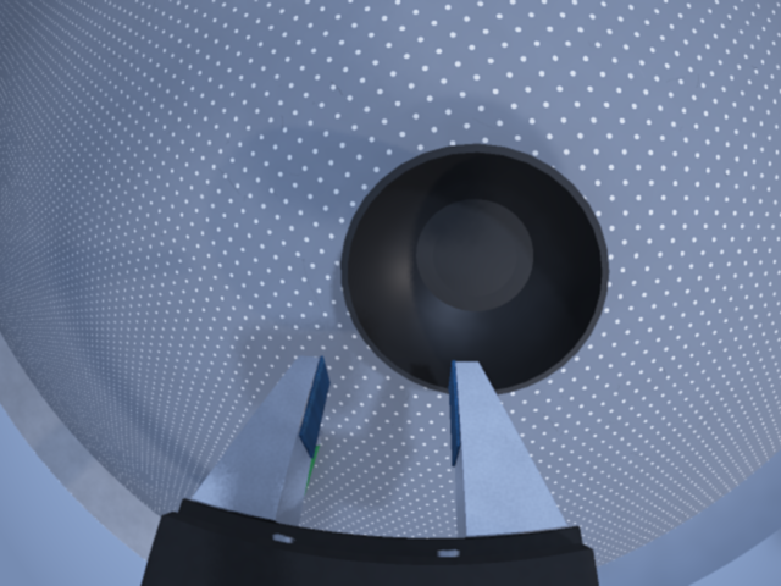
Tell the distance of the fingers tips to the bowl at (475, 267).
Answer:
75 millimeters
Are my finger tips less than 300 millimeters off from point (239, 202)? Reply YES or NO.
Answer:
YES
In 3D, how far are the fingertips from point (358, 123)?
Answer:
113 millimeters
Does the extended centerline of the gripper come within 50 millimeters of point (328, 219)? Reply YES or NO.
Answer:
YES
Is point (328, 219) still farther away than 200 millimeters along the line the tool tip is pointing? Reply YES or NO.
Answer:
NO
